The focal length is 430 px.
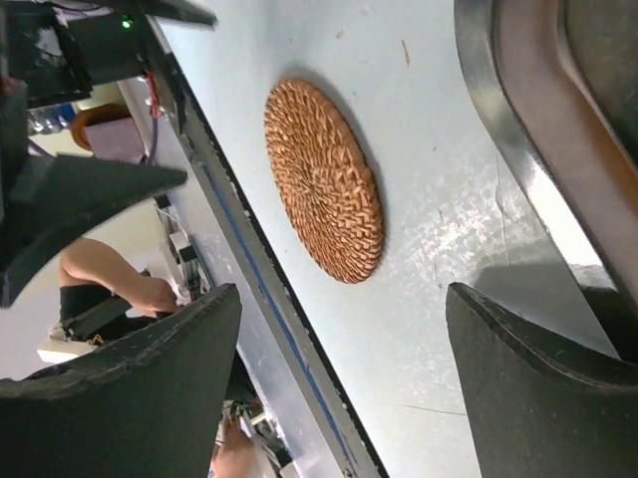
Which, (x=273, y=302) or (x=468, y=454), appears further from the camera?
(x=273, y=302)

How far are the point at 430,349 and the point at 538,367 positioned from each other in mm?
115

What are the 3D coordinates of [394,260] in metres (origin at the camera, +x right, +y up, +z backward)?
(0.033, -0.009, -0.186)

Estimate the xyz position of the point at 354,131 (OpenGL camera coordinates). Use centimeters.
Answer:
(1.5, 4.4, -17.4)

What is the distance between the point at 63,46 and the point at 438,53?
0.412m

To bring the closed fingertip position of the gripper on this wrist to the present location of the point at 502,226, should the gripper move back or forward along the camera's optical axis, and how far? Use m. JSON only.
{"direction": "back", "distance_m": 0.027}

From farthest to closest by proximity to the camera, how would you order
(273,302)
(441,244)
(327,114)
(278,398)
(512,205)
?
1. (278,398)
2. (273,302)
3. (327,114)
4. (441,244)
5. (512,205)

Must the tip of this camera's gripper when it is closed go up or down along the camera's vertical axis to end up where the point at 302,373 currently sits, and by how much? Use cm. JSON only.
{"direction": "down", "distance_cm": 11.4}

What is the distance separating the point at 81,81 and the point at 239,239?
0.214 meters

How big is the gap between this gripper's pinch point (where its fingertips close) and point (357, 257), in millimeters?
57

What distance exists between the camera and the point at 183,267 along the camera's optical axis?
2.966 ft

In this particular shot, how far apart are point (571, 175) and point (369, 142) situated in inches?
3.51

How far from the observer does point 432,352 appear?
0.614 feet

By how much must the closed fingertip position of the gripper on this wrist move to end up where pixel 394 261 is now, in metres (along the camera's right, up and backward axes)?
(0.025, 0.008, -0.037)

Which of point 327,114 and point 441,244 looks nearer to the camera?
point 441,244

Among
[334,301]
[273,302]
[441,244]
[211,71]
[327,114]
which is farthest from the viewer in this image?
[273,302]

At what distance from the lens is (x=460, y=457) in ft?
0.667

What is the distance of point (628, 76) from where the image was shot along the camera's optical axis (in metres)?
0.078

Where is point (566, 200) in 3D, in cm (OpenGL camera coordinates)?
(5.4, 0.8, -9.1)

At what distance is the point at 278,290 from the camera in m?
0.382

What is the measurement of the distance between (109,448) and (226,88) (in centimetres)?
26.7

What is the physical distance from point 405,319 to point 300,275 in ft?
0.425

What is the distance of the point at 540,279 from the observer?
11.7cm

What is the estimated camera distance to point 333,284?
26.4 cm

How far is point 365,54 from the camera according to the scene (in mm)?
148

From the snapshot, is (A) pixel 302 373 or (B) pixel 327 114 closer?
(B) pixel 327 114

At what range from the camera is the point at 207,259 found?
709 mm
